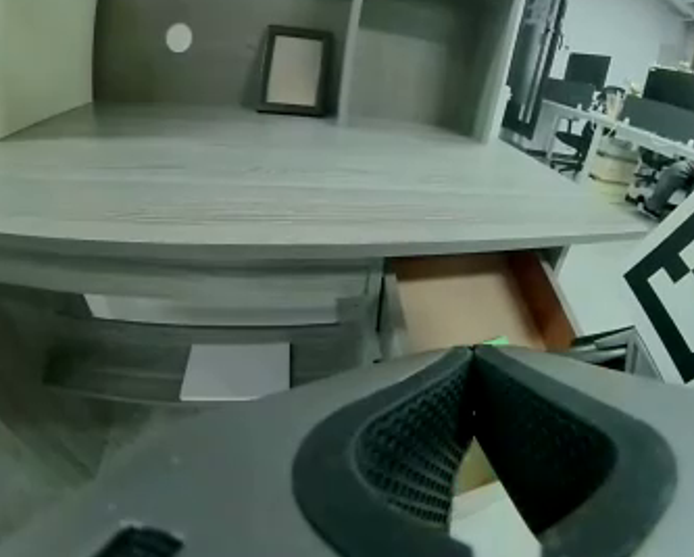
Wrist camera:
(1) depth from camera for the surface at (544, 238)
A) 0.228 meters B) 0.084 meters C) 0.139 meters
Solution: A
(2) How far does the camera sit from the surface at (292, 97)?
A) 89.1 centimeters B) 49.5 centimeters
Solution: B
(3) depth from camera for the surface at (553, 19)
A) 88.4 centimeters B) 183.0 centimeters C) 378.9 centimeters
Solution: B
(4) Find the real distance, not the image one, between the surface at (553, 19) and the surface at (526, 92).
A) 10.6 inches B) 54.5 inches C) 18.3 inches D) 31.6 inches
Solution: D
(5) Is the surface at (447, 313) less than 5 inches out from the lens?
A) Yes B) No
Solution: B
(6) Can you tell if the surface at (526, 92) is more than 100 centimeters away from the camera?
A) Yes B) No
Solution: A
